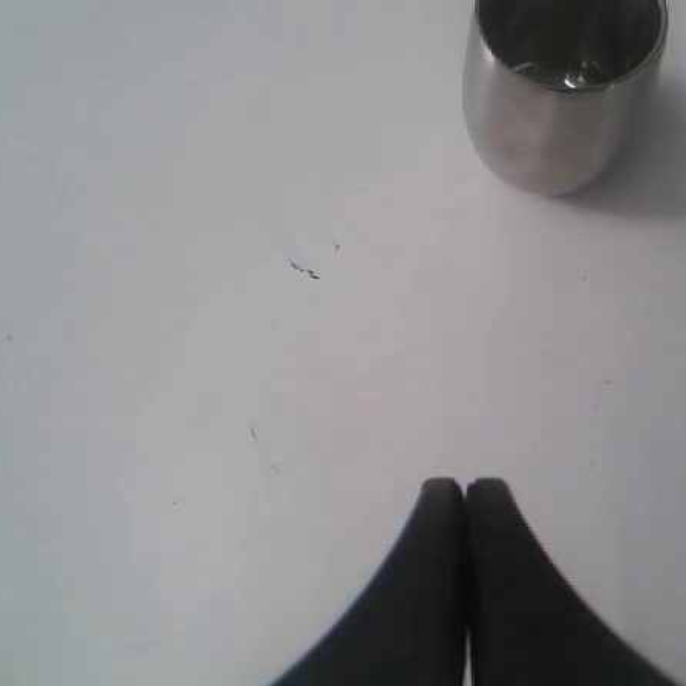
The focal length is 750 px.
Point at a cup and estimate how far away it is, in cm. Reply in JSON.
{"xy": [562, 72], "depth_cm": 32.5}
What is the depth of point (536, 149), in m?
0.284
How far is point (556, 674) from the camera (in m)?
0.067
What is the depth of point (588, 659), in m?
0.070
